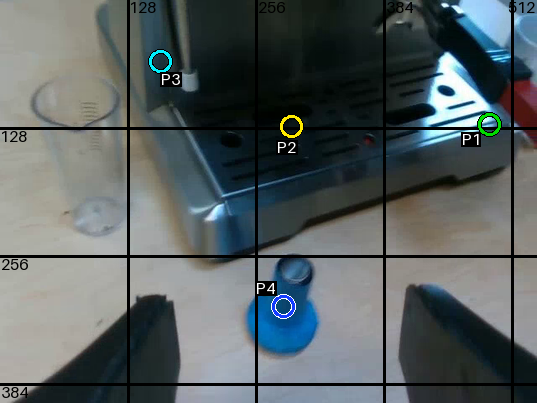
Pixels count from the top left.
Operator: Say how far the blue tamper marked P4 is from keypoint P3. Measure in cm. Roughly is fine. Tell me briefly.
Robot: About 21 centimetres apart.
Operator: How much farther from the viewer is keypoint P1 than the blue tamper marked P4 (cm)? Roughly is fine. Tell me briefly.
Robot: Looks like 14 centimetres.
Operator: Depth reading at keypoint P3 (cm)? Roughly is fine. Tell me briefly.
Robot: I'd say 39 centimetres.
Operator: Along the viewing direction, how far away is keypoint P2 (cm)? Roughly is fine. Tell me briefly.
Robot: 42 centimetres, roughly.
